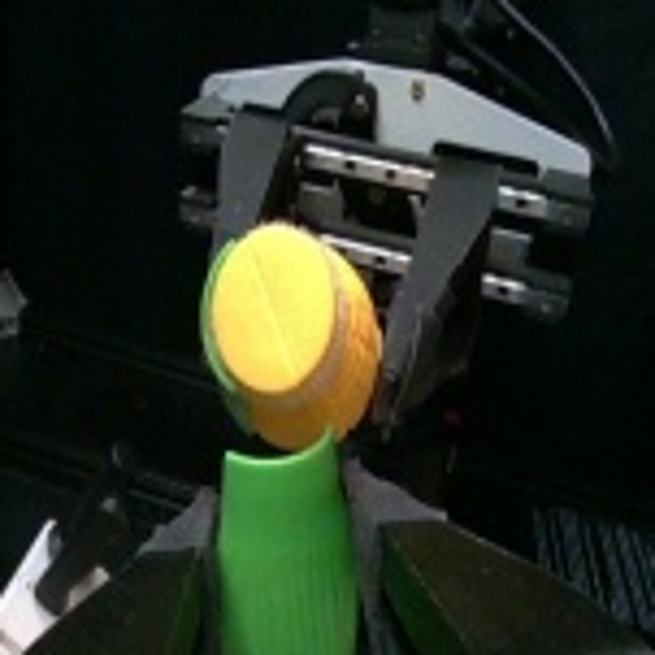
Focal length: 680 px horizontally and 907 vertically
Input: Is it the surface at column 62, row 483 or the surface at column 49, row 10 that's closer to the camera?
a: the surface at column 62, row 483 b: the surface at column 49, row 10
Output: a
Input: Give the depth of the surface at column 58, row 344 relative to the camera.
a: 0.334 meters b: 0.709 meters
Output: b
Input: Say the depth of the surface at column 15, row 106.
a: 0.364 meters b: 0.189 meters c: 0.701 meters d: 1.349 meters
Output: c
Input: From this vantage point, how far off is the surface at column 501, row 466?
a: 0.431 meters b: 0.930 meters c: 0.293 meters d: 0.633 meters
Output: d
Input: Tell me if the surface at column 232, row 49 is nearer to the camera than 0.35 meters.
a: Yes b: No
Output: b
Input: does the surface at column 587, row 487 sit further than 0.33 meters away from the lens
a: No b: Yes
Output: b
